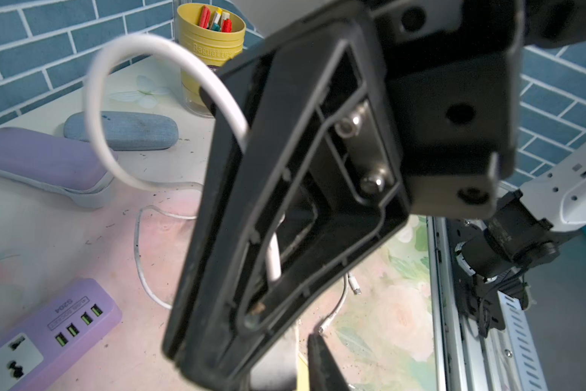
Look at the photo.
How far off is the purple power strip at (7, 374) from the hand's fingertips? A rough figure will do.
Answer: 26 cm
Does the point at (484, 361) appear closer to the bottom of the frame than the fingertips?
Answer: yes
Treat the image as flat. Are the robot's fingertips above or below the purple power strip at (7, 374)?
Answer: above
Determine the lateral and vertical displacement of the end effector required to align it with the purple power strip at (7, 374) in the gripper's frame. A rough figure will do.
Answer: 22 cm left, 13 cm down
